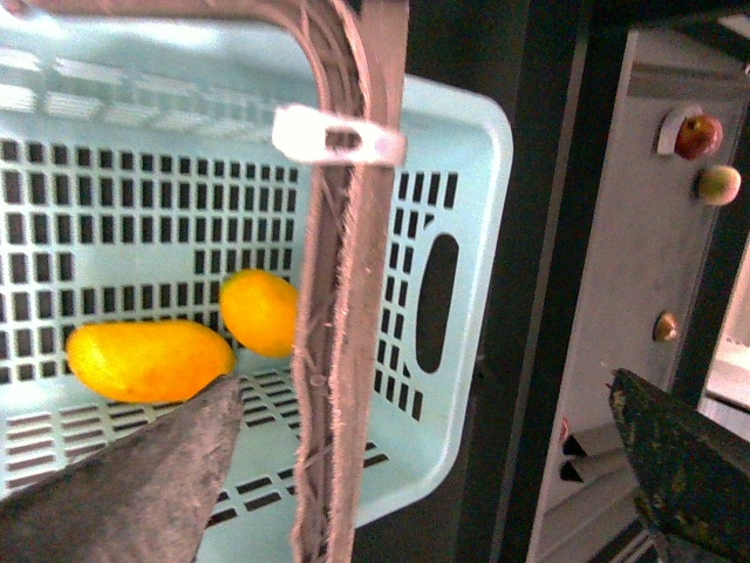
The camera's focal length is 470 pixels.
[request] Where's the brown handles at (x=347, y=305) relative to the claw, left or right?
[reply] left
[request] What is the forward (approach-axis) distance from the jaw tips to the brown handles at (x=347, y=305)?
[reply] 0.6 inches
